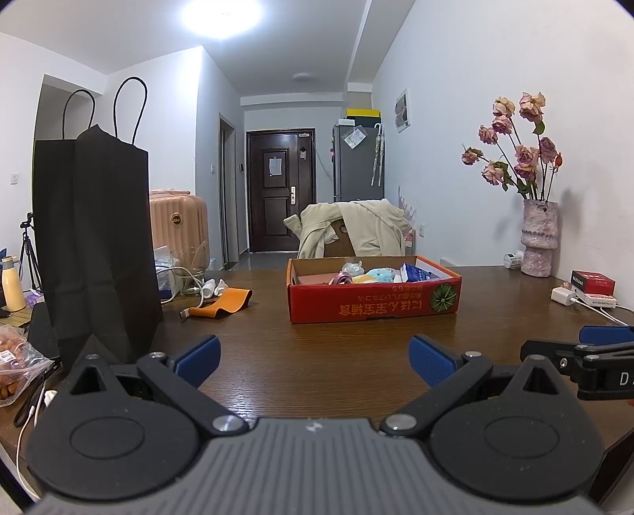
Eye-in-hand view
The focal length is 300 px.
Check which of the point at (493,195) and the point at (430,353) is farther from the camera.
the point at (493,195)

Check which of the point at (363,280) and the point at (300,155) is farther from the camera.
the point at (300,155)

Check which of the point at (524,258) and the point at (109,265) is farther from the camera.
the point at (524,258)

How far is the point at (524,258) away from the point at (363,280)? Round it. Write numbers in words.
sixty-two centimetres

